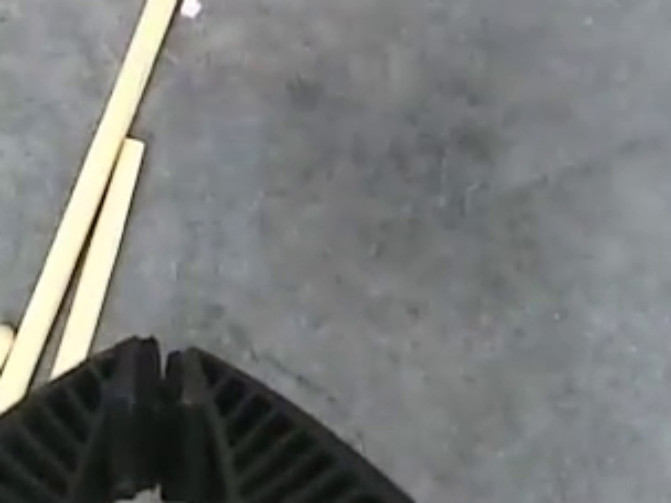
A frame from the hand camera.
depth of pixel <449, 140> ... 8.5 inches
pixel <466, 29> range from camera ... 8.5 inches
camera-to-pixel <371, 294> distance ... 8.3 inches
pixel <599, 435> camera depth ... 8.5 inches
